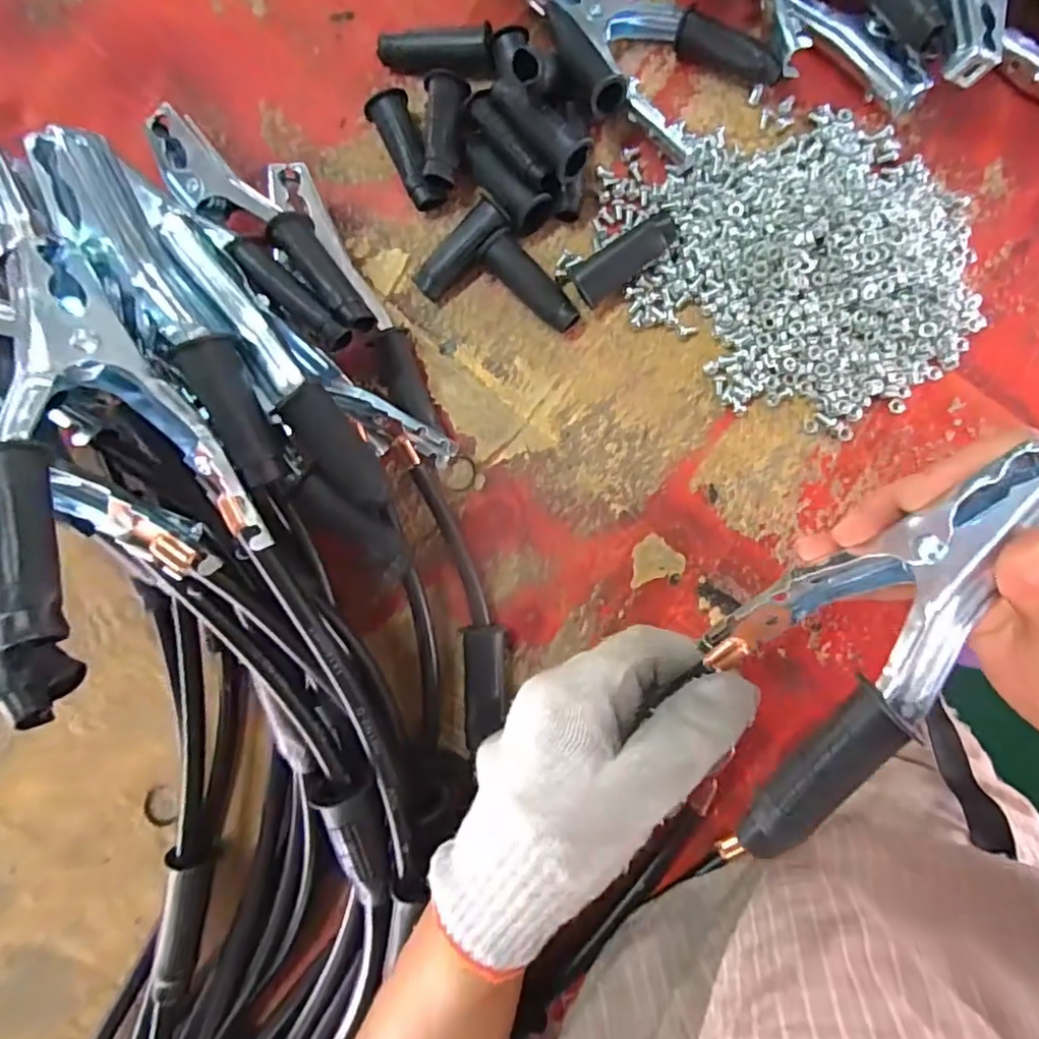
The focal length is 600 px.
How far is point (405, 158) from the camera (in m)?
0.327
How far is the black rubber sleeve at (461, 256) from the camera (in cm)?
32.8
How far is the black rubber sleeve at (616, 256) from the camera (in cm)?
32.2
